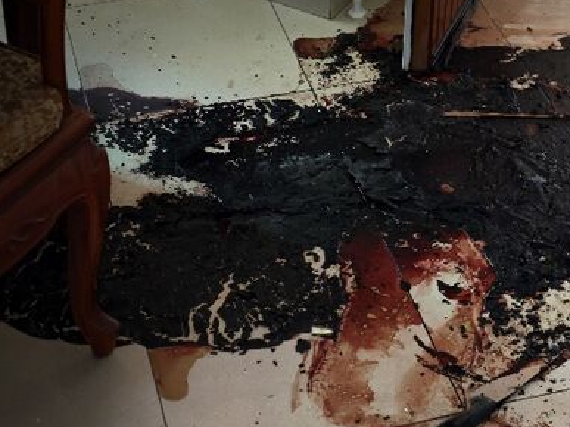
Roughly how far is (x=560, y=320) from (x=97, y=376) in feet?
2.55

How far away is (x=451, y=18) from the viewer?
2.55 m

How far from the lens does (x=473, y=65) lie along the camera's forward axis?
2544 mm

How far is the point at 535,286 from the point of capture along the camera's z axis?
2.02m

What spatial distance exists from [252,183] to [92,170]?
0.62 metres

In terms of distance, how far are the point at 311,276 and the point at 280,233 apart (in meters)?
0.12

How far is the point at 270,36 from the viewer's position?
2645 millimetres

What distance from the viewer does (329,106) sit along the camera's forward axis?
2.43 m

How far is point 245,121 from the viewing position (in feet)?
7.83

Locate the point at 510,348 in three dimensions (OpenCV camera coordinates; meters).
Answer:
(0.38, 0.22, 1.92)

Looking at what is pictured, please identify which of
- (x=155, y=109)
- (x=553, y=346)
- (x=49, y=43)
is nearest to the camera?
(x=49, y=43)

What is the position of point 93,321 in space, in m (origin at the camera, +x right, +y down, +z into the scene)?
(-0.30, 0.17, 1.85)

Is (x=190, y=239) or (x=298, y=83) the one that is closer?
(x=190, y=239)

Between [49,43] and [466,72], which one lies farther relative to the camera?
[466,72]

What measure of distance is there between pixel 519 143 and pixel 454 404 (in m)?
0.70

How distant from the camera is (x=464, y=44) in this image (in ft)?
8.55

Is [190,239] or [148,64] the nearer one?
[190,239]

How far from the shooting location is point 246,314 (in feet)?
6.50

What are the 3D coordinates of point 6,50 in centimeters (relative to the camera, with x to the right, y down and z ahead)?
(-39, -23, 160)

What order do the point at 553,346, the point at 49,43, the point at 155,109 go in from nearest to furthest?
the point at 49,43 < the point at 553,346 < the point at 155,109

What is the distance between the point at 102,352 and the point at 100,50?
2.99 ft

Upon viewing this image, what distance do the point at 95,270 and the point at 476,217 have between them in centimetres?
75

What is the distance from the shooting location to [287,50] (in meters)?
2.60
